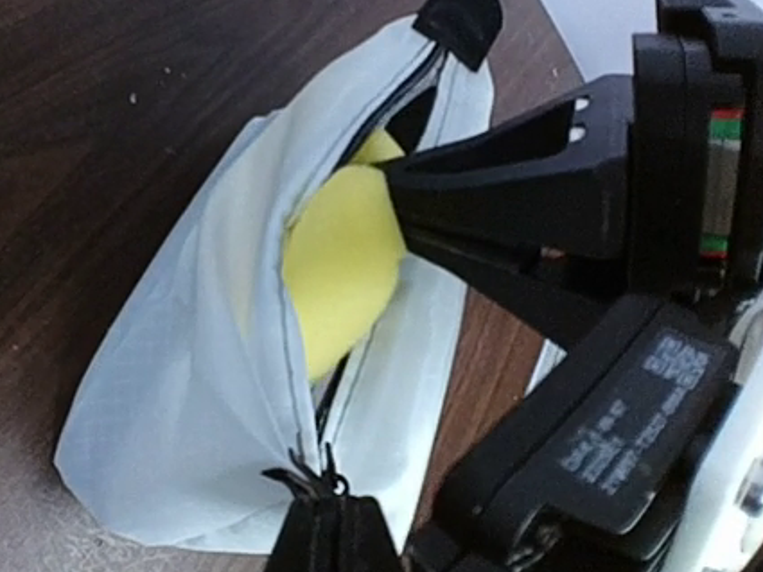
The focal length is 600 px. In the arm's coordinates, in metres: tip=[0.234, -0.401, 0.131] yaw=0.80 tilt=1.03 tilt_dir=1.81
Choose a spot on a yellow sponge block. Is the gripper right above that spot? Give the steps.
Yellow sponge block: pixel (345, 251)
Going straight down, the gripper lands at: (334, 524)
Error right in the image ≈ 0.022 m
Error up in the image ≈ 0.059 m
Image right, in the arm's axes = (cos(yaw), sin(yaw)) = (cos(0.80), sin(0.80)) = (0.697, 0.717)
Image up, in the arm's axes = (-sin(yaw), cos(yaw)) = (-0.717, 0.697)
Move = error right × image right + error up × image up = 0.022 × (0.697, 0.717) + 0.059 × (-0.717, 0.697) = (-0.027, 0.057) m
Goal = tip + move = (0.234, -0.401) + (-0.027, 0.057) = (0.207, -0.344) m
Distance to move = √((-0.027)² + 0.057²) = 0.063 m
Lined up (within 0.02 m)? 0.063 ≥ 0.02, so no
